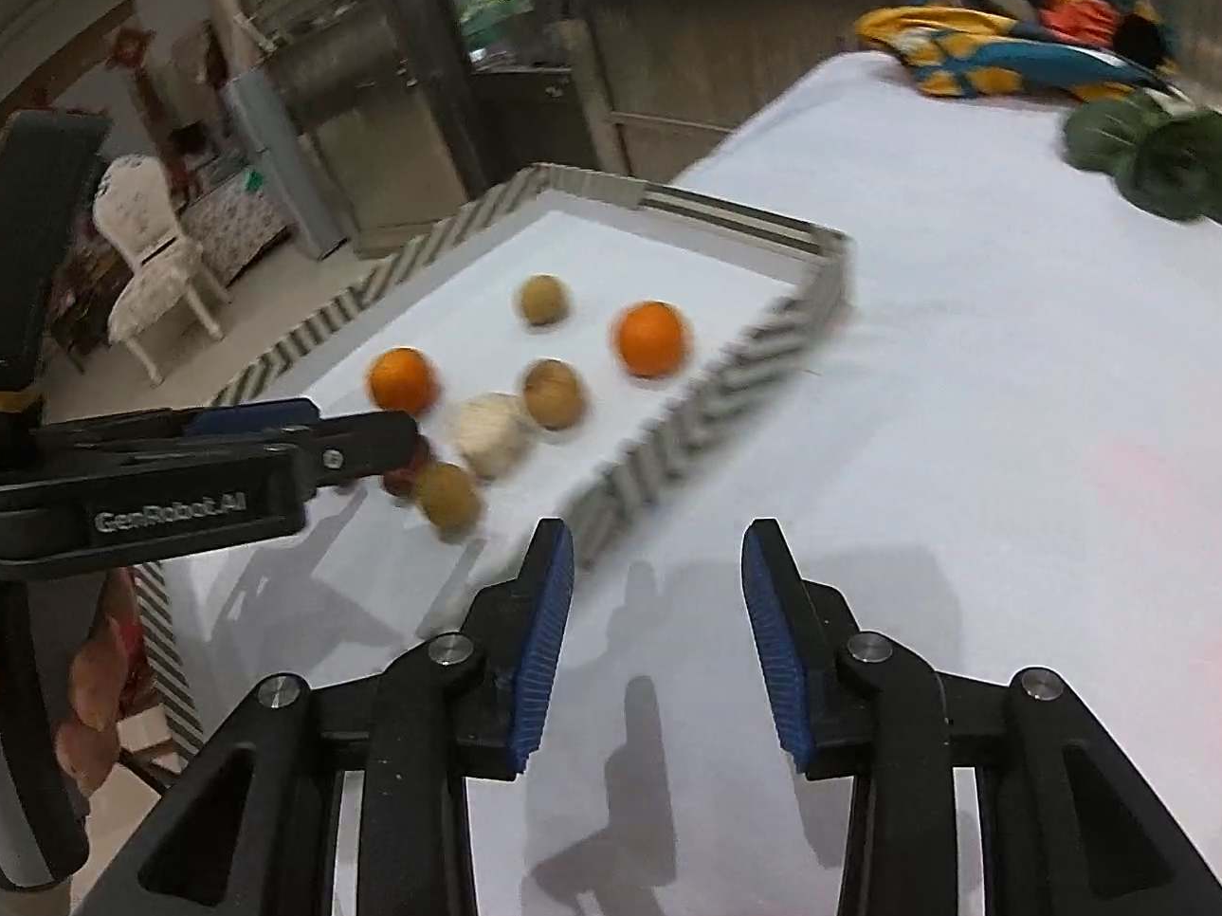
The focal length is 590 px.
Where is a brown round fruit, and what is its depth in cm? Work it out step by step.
Pixel: (550, 386)
Edge pixels: (537, 362), (569, 426)
Apparent span = √((569 - 537)² + (426 - 362)²) = 72 px
Real span ≈ 2.8 cm
Distance from the camera = focal length × real span / apparent span = 590 × 2.8 / 72 = 22.9 cm
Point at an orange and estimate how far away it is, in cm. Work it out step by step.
Pixel: (650, 338)
Edge pixels: (635, 305), (669, 373)
Apparent span = √((669 - 635)² + (373 - 305)²) = 76 px
Real span ≈ 3.1 cm
Distance from the camera = focal length × real span / apparent span = 590 × 3.1 / 76 = 24.1 cm
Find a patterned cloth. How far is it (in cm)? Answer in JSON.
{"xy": [1024, 5], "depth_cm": 39.1}
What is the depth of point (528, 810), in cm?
13.8
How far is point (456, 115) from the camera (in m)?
1.712
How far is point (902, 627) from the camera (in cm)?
15.4
